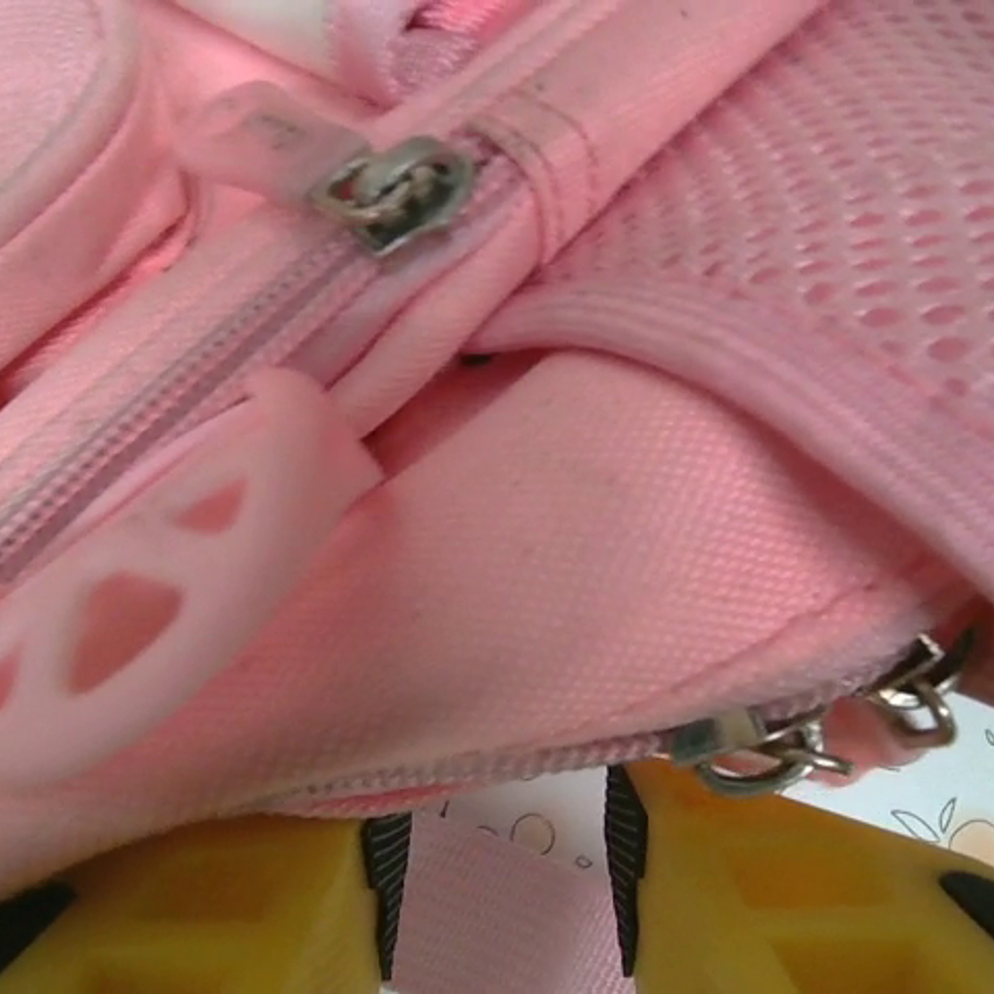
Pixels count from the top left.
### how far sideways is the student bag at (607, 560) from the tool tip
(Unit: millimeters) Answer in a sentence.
Compared with the fingertips, the student bag at (607, 560) sits off to the side by 7mm right.

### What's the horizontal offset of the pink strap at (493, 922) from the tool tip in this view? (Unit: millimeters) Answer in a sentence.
The sideways correction needed to align the end effector with the pink strap at (493, 922) is 1mm left.

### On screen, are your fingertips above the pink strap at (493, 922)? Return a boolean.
True.

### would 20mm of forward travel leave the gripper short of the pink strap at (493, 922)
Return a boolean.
True

